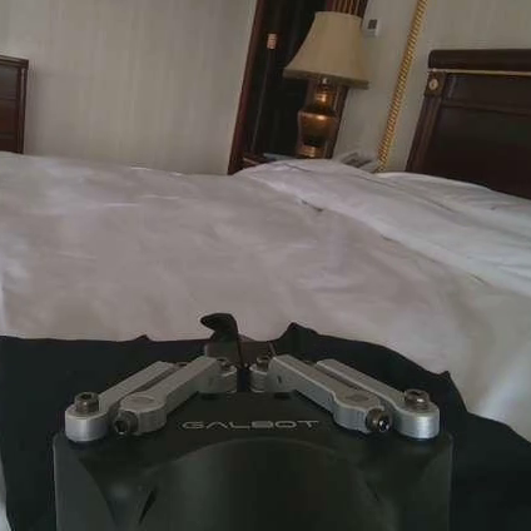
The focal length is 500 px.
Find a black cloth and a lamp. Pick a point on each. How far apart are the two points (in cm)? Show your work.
Black cloth: at (511, 486), depth ≈ 35.6 cm
Lamp: at (327, 58), depth ≈ 233.9 cm
Offset in the image plane ≈ 108.6 cm
Depth offset = 233.9 - 35.6 = 198.3 cm
Total distance = √(offset in the image plane² + depth offset²) = √(108.6² + 198.3²) = 226.1 cm
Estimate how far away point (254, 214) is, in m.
1.06
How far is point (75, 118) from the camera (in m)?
3.29
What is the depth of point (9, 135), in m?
2.69
